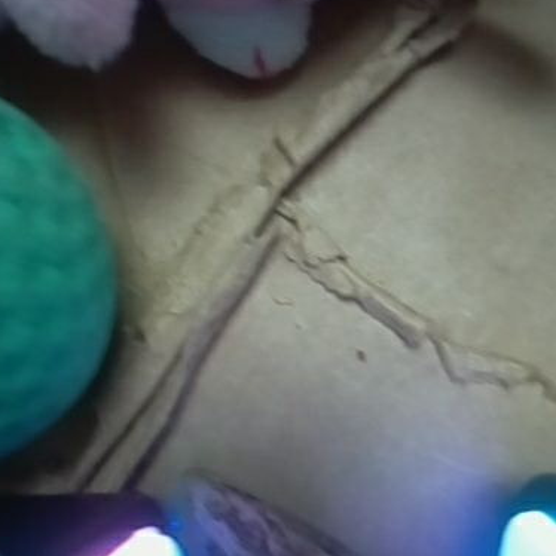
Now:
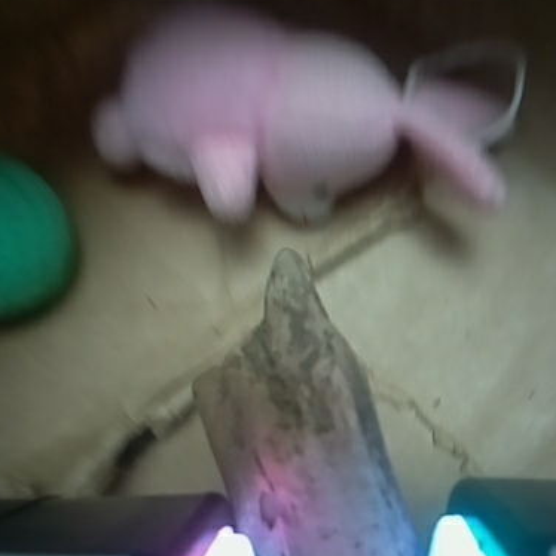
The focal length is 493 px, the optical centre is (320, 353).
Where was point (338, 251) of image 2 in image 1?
[333, 124]
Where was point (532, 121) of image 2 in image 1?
out of view
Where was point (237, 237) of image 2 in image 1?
[135, 140]
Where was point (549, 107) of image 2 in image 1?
out of view
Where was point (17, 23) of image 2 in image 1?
out of view
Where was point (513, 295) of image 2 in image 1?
out of view
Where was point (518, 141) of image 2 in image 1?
out of view
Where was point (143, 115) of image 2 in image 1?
out of view
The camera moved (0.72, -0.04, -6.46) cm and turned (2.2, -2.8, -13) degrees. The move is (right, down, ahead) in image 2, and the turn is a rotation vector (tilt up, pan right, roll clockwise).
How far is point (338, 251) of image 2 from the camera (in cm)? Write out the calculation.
Match in image 1: (333, 124)
Lens distortion: small
Corrected for the turn = (333, 124) rotated by (-2.2, 2.8, 13) degrees = (405, 157)
Shift in y = 157 - 251 = -94 px
Pixels from centre = 157 - 353 = -196 px
Depth = (focal length × move down - pixels from centre × move ahead) / shift = (493 × (-0.04) - (-196) × (-6.46)) / (-94) = (-19.72 - 1266.16) / (-94) = -1285.88 / (-94) = 13.7 cm
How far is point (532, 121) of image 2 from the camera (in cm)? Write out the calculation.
Match in image 1: out of view, so can't triangulate
Depth ≈ 12.8 cm
